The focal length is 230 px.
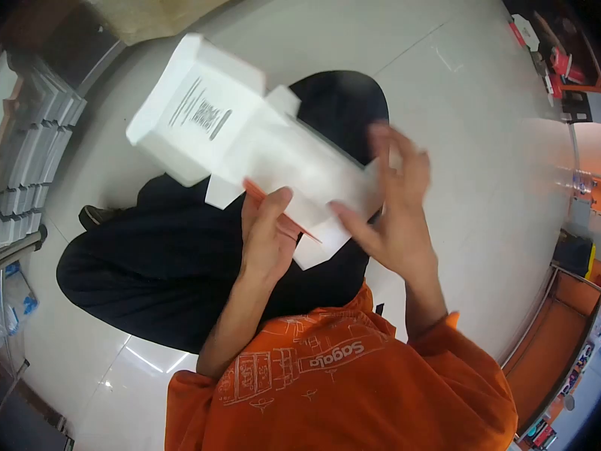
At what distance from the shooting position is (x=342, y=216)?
0.740ft

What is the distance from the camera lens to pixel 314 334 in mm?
307

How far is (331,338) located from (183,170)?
291 mm

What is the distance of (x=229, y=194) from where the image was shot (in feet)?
0.858

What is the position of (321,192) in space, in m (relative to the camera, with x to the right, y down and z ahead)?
(0.025, -0.040, 0.271)

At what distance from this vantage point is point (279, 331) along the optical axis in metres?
0.309

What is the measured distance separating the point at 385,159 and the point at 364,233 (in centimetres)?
7.5

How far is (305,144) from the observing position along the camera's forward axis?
251 millimetres

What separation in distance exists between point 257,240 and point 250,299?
0.262ft

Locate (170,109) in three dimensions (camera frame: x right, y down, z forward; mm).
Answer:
(-162, -148, 230)

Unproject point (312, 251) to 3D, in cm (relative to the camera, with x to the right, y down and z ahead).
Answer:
(1.5, 3.3, 29.2)

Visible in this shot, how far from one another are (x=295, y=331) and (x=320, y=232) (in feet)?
0.511

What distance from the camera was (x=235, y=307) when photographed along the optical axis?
25.7 centimetres

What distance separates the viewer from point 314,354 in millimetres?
283

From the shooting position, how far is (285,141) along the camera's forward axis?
0.249 meters

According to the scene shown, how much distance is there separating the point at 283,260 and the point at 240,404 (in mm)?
197

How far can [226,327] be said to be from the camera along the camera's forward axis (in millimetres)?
262
